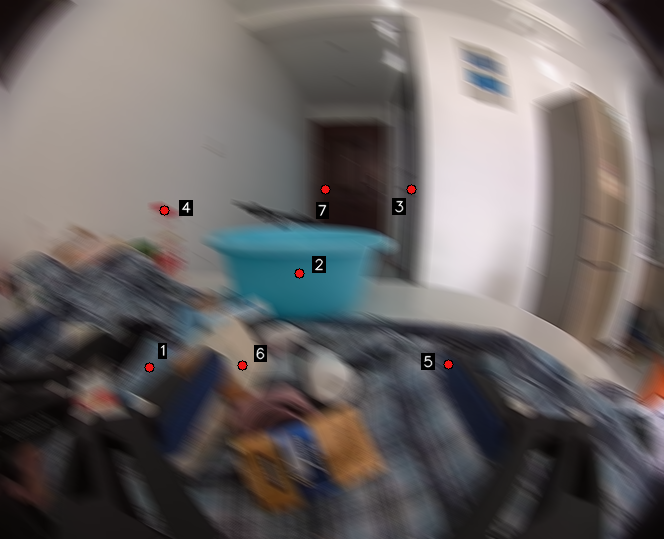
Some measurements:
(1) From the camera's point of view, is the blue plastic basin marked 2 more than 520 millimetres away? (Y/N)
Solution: N
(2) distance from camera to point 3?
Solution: 2428 millimetres
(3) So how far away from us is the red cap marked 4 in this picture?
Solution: 475 millimetres
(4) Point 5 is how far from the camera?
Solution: 98 millimetres
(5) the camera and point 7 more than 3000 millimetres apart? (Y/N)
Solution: Y
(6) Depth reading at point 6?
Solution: 205 millimetres
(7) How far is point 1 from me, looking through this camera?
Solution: 203 millimetres
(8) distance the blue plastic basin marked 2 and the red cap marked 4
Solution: 399 millimetres
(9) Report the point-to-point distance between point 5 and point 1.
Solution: 266 millimetres
